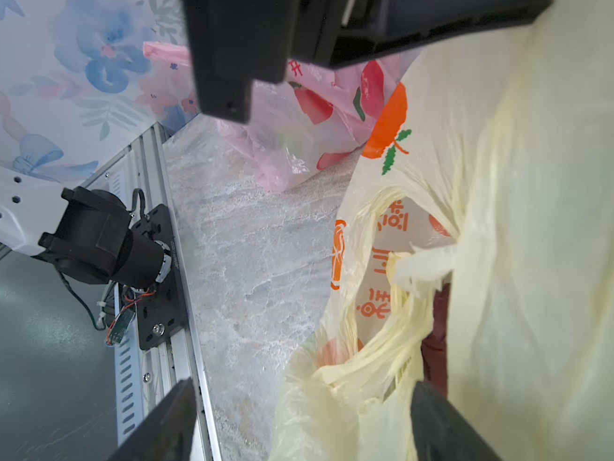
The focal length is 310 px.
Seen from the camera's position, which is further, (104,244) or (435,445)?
(104,244)

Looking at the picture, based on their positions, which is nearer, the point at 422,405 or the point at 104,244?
the point at 422,405

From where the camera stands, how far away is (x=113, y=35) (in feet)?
1.636

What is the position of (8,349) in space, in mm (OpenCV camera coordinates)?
(-491, 182, 530)

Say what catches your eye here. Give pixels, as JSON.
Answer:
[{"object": "twisted handles", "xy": [366, 366]}]

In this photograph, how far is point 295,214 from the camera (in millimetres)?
388

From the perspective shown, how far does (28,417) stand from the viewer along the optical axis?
1.465ft

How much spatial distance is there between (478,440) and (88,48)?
65.6 centimetres

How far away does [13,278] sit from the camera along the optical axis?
0.618 meters

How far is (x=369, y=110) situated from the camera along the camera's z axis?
0.330 meters

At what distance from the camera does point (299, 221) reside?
1.249 feet

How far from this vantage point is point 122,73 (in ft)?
1.770

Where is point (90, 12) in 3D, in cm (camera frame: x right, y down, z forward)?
(-32.6, -30.7, 46.9)

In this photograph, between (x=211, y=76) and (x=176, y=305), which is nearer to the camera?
(x=211, y=76)

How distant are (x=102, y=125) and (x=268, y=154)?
16.01 inches

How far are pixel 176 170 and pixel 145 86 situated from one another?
16.7cm

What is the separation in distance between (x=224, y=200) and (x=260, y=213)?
0.071 metres

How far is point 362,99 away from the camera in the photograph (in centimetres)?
32.3
